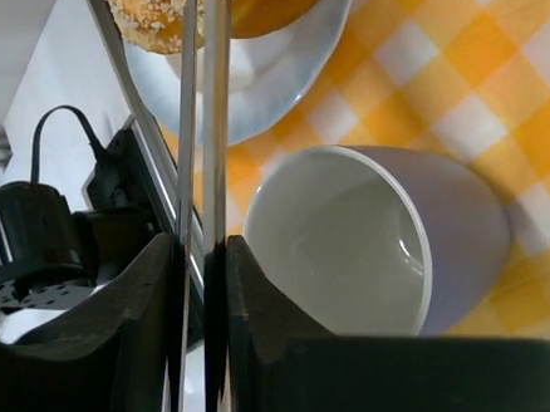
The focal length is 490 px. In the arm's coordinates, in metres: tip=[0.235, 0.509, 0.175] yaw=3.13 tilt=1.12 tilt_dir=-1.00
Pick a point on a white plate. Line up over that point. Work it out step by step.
White plate: at (276, 65)
Going straight down, the gripper lands at: (398, 220)
Error right in the picture ≈ -0.072 m
Error up in the picture ≈ 0.082 m
Picture right, in the arm's axes = (cos(yaw), sin(yaw)) = (cos(3.13), sin(3.13)) = (-1.000, 0.012)
Picture up, in the arm's axes = (-sin(yaw), cos(yaw)) = (-0.012, -1.000)
Move = error right × picture right + error up × picture up = -0.072 × (-1.000, 0.012) + 0.082 × (-0.012, -1.000) = (0.071, -0.083) m
Target = tip + move = (0.235, 0.509) + (0.071, -0.083) = (0.306, 0.426) m
Length of the move = √(0.071² + (-0.083)²) = 0.109 m
Lined up to begin with (within 0.02 m)? 0.109 ≥ 0.02, so no
